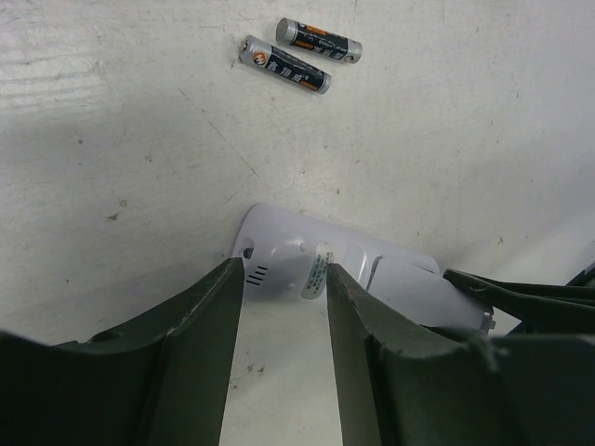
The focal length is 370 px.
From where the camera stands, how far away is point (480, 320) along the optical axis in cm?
18.3

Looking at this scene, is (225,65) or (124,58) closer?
(124,58)

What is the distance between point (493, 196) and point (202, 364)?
267mm

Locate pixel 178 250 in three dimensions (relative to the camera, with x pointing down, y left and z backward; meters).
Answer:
(0.010, 0.049, -0.151)

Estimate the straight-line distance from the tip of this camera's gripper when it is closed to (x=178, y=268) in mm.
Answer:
44

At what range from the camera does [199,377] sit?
3.45 inches

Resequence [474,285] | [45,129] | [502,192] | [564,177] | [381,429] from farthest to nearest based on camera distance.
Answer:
[564,177]
[502,192]
[474,285]
[45,129]
[381,429]

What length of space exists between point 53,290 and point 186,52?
0.10 metres

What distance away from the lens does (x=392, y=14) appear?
0.19m

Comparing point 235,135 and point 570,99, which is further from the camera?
point 570,99

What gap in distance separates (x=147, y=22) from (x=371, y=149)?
4.80 inches

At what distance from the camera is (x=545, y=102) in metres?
0.30

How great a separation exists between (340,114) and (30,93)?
0.13 meters

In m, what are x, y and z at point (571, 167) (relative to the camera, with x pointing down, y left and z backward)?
(-0.058, -0.269, -0.352)

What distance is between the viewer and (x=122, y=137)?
0.13 m

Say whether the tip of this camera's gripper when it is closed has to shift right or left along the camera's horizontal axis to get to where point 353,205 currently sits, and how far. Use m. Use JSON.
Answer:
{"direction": "right", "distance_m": 0.037}

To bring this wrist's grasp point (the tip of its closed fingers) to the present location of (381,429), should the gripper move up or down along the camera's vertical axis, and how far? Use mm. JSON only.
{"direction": "down", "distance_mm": 18}

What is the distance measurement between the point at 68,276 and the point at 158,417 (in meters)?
0.09

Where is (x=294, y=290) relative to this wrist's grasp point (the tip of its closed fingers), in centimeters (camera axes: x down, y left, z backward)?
(1.1, -0.4, -1.5)

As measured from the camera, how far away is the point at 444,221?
0.25 metres

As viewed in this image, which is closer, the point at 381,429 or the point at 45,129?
the point at 381,429

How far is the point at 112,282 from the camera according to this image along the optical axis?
14.0 cm

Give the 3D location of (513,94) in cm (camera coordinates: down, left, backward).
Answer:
(-9.9, -16.2, -26.8)

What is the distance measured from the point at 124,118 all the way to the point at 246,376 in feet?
0.43

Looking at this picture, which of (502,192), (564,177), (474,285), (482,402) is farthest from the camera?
(564,177)

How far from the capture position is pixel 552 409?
30 mm

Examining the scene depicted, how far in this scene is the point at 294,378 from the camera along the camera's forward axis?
204 millimetres
